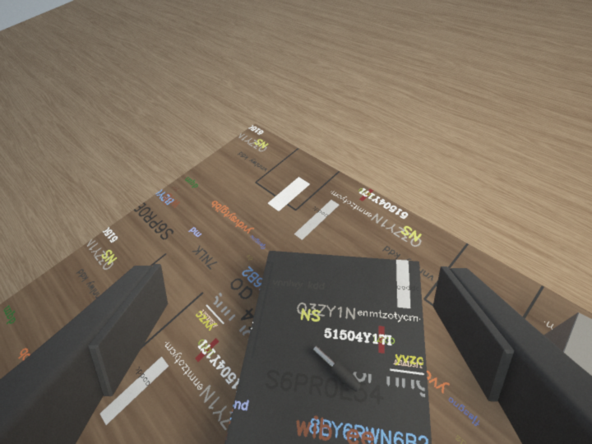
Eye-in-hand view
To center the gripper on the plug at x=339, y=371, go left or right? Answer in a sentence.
With the gripper as reference, the plug at x=339, y=371 sits to the right.

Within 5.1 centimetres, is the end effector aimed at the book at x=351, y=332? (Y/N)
N

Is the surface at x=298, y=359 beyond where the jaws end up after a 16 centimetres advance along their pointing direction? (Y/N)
N

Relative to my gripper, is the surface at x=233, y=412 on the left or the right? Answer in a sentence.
To bring the tool in line with the surface at x=233, y=412, nudge it left.

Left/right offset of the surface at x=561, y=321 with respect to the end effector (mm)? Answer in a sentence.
Relative to the jaws, the side-to-side position of the surface at x=561, y=321 is 199 millimetres right.

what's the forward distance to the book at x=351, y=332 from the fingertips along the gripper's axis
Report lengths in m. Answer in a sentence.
Only counting the approach direction, the book at x=351, y=332 is forward of the fingertip plane by 0.099 metres.

